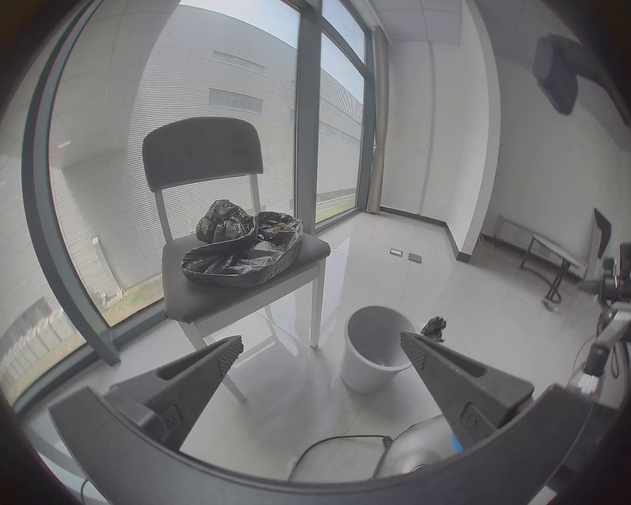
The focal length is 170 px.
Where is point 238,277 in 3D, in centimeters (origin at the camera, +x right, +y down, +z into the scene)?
(-12.2, 3.8, 25.3)

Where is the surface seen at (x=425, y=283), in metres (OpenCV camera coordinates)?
(0.746, 0.201, 1.018)

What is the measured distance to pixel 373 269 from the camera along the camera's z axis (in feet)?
3.78

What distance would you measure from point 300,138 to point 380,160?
5.175ft

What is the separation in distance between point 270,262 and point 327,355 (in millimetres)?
496

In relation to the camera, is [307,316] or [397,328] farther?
[307,316]

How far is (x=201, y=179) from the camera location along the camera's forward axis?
42.9 centimetres

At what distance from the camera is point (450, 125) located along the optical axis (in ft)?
5.31

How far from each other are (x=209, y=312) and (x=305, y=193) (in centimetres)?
118.8

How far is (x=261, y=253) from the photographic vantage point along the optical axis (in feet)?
1.11

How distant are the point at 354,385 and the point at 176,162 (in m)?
0.84

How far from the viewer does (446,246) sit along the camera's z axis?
160.1 cm

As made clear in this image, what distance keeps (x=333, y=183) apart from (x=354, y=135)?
2.745 feet

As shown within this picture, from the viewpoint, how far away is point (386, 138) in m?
2.20

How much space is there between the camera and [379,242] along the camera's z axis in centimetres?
156.3

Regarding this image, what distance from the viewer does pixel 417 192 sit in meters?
2.31

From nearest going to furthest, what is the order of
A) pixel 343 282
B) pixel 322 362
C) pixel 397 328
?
pixel 397 328
pixel 322 362
pixel 343 282

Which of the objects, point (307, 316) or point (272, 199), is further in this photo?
point (272, 199)

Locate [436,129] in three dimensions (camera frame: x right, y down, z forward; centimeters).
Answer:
(174.3, -178.3, 177.0)

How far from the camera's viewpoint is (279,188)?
1.19 m

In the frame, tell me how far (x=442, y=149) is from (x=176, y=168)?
9.730 ft

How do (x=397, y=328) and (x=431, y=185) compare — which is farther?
(x=431, y=185)

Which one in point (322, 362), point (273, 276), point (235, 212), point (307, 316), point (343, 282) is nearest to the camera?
point (273, 276)
